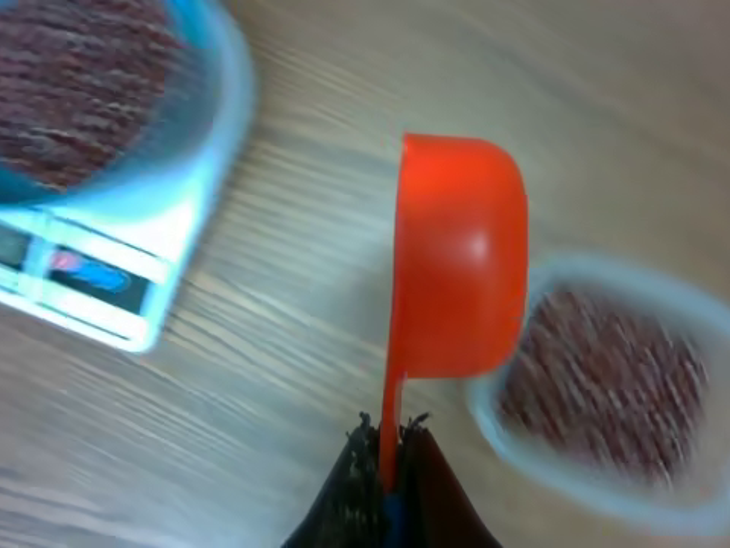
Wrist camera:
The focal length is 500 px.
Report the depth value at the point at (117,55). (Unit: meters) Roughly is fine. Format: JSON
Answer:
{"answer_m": 0.28}
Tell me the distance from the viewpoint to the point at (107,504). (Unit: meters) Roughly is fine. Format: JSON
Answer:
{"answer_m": 0.32}
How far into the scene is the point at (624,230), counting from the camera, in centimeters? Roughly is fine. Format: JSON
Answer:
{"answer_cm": 32}
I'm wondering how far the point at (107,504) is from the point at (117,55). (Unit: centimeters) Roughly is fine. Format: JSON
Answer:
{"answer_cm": 27}
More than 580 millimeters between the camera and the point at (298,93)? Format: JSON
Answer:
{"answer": false}
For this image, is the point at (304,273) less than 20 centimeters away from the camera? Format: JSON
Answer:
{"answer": false}
